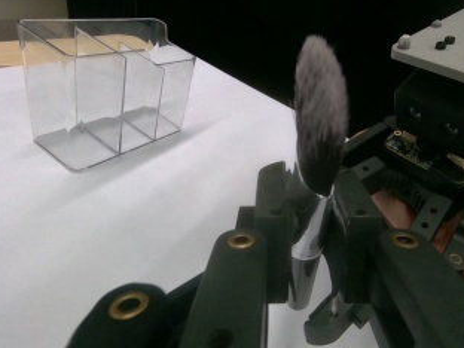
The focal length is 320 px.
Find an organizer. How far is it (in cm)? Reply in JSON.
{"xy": [107, 73], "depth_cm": 23.5}
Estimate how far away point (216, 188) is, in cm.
30.5
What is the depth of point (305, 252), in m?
0.092
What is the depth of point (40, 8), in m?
1.307
